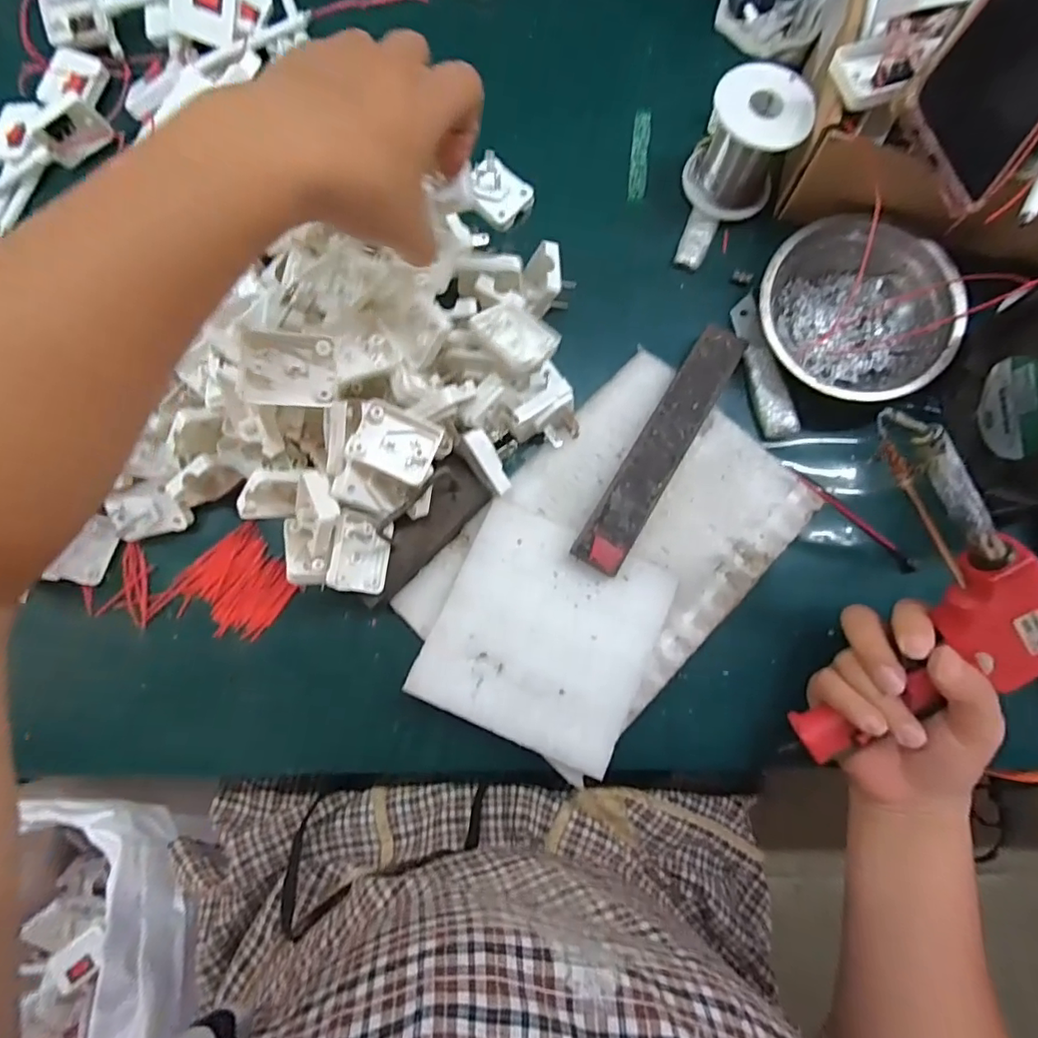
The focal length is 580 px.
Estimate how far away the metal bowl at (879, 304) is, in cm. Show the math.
Opposite edges: (756, 305), (968, 305)
Actual span: about 14.6 cm
Span in the image = 968 - 756 = 212 px
Distance = focal length * actual span / span in the image = 580 * 14.6 / 212 = 39.9 cm
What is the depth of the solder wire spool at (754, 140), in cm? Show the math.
Opposite edges: (779, 64), (718, 221)
Actual span: about 11.7 cm
Span in the image = sqrt((779 - 718)^2 + (221 - 64)^2) = 168 px
Distance = focal length * actual span / span in the image = 580 * 11.7 / 168 = 40.4 cm
